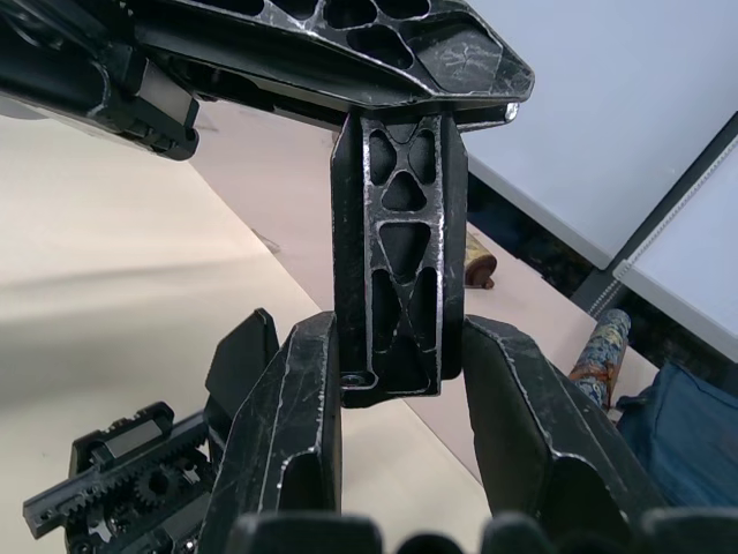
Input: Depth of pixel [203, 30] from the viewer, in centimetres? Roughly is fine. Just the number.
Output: 8
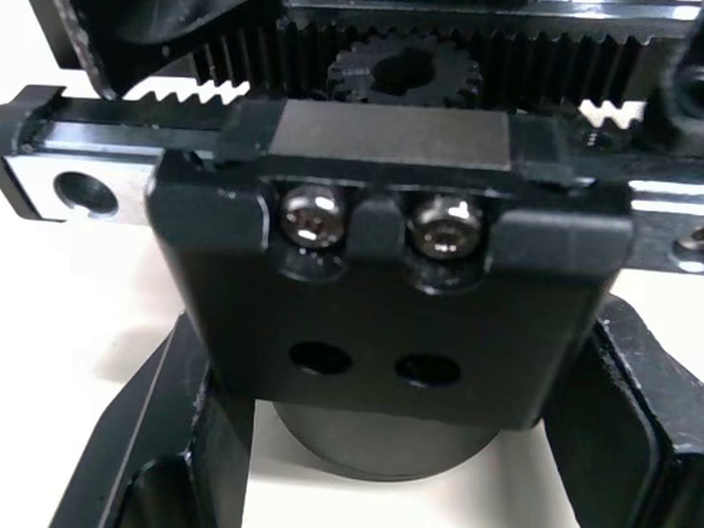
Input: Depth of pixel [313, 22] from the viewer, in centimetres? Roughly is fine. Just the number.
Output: 7
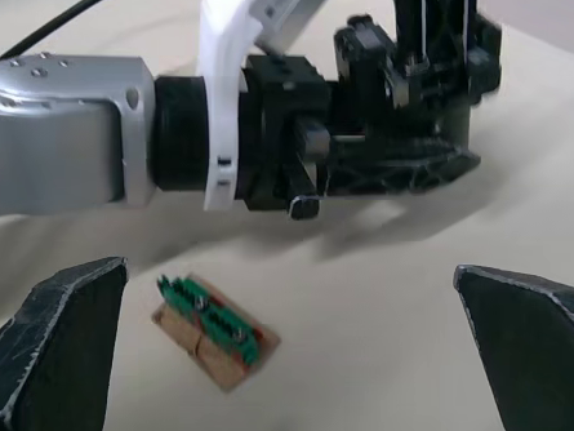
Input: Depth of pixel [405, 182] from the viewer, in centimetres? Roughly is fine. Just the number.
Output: 21
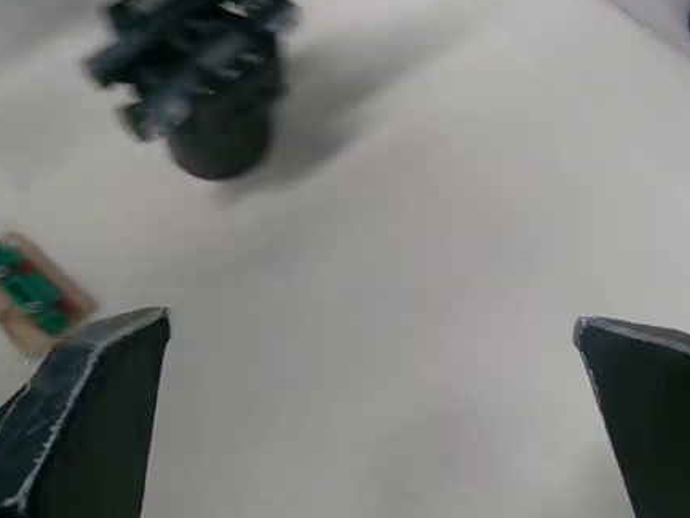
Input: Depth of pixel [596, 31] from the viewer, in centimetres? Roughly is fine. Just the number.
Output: 29
